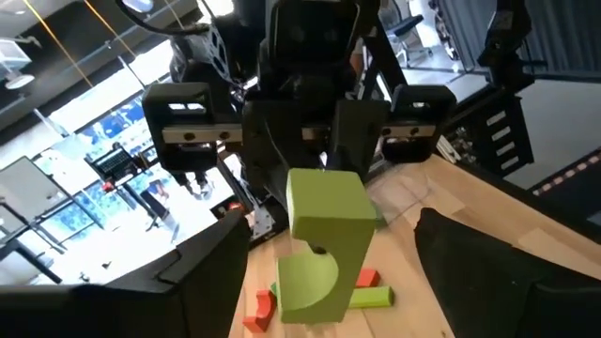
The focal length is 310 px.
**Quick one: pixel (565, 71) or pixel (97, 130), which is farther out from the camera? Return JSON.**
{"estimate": "pixel (97, 130)"}

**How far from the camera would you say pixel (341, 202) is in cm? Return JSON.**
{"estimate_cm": 11}

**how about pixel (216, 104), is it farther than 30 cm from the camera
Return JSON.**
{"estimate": false}

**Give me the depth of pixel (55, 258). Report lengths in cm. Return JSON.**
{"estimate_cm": 390}

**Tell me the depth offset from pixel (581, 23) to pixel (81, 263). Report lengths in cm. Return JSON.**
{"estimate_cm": 222}

